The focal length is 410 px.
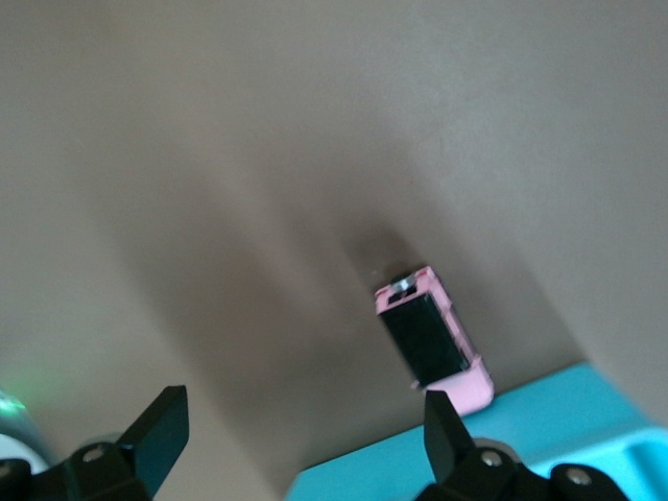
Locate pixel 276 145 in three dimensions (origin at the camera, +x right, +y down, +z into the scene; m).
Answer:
(-0.050, -0.088, 0.334)

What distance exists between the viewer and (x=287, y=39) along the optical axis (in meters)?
0.313

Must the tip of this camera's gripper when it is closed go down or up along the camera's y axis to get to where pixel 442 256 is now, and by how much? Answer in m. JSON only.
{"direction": "up", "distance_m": 0.056}

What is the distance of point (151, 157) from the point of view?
1.176 ft

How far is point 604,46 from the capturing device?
0.274 metres

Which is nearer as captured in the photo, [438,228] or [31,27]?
[438,228]

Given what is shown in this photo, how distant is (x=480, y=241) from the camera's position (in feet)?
1.050

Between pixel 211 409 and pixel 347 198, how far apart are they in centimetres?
25.7

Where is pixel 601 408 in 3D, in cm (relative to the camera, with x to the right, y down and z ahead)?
(17.5, 10.3, 26.4)

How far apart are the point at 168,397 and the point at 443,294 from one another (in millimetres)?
224

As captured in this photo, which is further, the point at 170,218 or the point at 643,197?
the point at 170,218

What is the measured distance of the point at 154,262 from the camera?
0.383 metres

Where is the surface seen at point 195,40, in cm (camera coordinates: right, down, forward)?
(-11.5, -17.3, 32.7)

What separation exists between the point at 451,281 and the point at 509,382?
102 mm

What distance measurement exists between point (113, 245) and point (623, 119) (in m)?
0.440

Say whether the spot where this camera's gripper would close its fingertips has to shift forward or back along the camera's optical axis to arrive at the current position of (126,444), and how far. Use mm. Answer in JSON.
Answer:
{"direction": "back", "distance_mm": 50}

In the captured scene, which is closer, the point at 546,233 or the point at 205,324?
the point at 546,233

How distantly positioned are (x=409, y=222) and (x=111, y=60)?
0.291 m

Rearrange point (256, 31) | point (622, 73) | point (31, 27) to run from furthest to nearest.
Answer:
point (31, 27) → point (256, 31) → point (622, 73)

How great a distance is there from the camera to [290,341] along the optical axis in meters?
0.373

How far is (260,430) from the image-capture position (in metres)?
0.403

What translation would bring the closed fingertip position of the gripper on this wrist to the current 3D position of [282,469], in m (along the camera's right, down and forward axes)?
(-0.045, 0.162, 0.245)

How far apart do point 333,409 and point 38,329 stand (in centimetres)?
32.9

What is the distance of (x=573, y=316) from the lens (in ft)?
1.047

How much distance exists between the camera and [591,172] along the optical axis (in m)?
0.294

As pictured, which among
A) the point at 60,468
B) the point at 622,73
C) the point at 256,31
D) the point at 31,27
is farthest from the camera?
the point at 31,27

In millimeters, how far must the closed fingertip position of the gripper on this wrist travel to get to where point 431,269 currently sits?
193
